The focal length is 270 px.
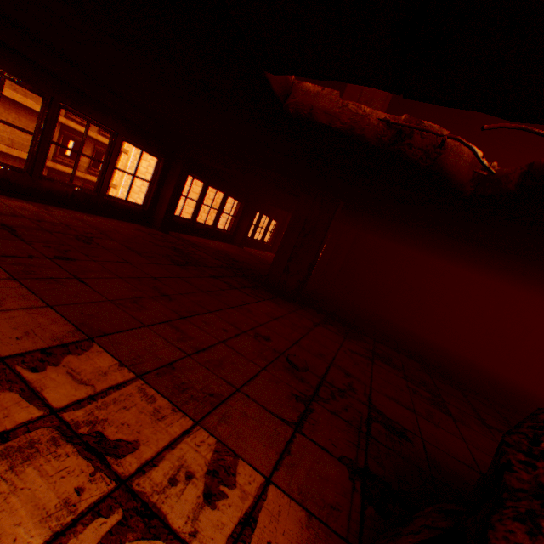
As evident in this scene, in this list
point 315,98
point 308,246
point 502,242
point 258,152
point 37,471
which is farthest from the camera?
point 308,246

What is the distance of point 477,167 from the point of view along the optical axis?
288 cm

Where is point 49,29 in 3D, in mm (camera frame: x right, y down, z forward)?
(-3039, -3318, 3719)

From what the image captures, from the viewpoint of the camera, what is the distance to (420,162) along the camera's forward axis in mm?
2773

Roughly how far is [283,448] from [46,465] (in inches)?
52.0

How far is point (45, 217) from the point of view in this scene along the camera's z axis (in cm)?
475

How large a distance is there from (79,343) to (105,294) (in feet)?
3.36

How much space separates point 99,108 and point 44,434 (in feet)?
22.1

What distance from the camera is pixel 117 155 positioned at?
657 centimetres

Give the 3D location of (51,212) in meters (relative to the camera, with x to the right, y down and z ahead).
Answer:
(-4.19, -1.12, 5.17)

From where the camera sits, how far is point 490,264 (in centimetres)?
666

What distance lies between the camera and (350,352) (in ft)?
14.8

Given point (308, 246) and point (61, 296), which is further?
point (308, 246)

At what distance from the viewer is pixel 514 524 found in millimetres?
794

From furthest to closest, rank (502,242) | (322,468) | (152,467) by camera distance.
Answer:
(502,242)
(322,468)
(152,467)

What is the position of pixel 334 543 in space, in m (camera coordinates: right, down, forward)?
(0.32, 1.39, 1.39)

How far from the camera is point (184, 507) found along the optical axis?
1268 millimetres

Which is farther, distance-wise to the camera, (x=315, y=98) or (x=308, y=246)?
(x=308, y=246)

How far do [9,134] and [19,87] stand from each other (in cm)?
279

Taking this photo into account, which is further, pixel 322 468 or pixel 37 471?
pixel 322 468

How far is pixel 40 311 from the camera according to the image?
7.26 ft

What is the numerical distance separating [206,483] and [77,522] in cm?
56

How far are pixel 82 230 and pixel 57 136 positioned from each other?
65.1ft
